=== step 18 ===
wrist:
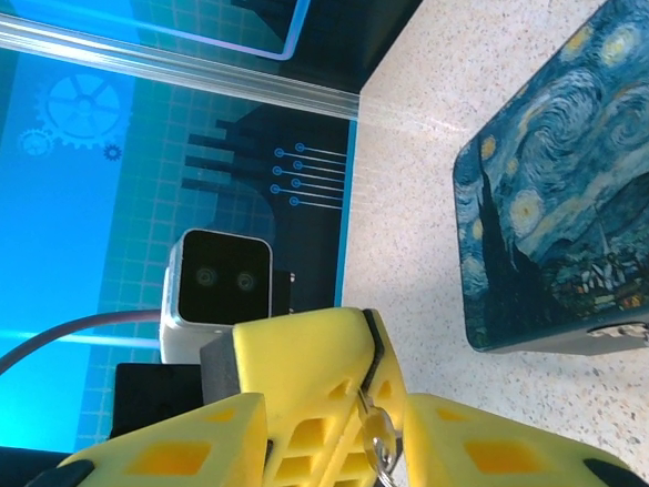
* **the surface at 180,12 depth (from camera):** 683 mm
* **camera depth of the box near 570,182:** 185 mm
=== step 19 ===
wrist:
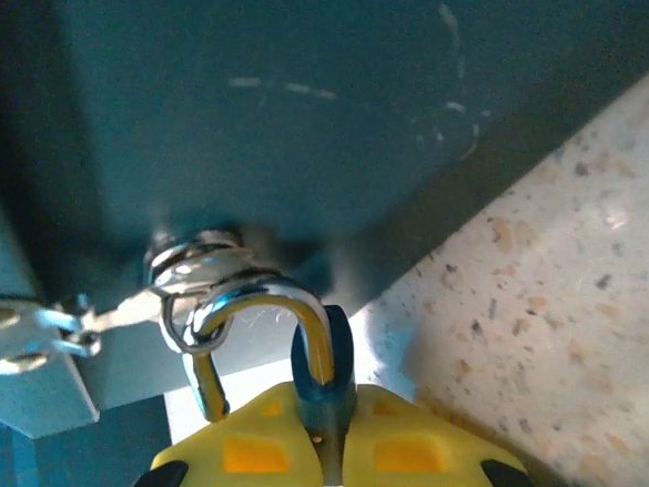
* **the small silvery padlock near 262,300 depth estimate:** 61 mm
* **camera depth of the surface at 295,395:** 86 mm
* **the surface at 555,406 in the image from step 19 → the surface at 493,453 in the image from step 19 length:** 12 mm
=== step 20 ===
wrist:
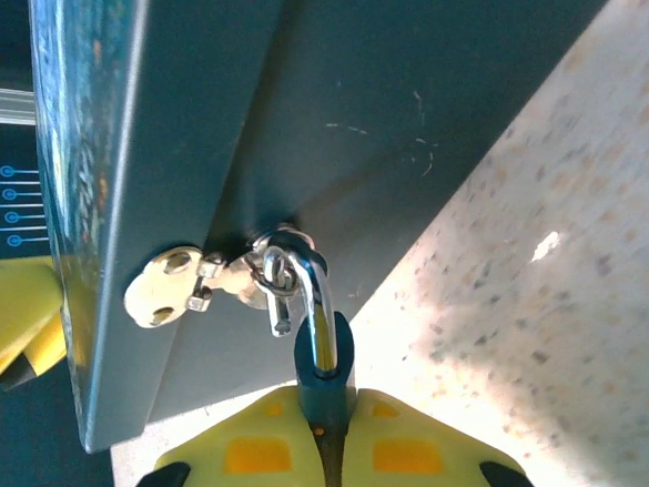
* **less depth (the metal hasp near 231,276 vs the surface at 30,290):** The metal hasp near 231,276
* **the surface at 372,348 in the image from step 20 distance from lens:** 130 mm
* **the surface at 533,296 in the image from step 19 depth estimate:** 62 mm
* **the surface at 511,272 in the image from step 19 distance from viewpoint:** 64 mm
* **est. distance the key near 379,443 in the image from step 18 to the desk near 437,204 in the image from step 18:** 379 mm
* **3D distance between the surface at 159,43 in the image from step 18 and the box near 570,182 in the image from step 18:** 772 mm
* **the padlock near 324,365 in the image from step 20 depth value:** 75 mm
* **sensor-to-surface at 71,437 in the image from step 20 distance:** 656 mm
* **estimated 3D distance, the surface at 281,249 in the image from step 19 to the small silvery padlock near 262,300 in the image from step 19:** 11 mm
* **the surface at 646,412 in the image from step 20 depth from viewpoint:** 73 mm
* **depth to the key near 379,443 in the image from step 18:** 106 mm
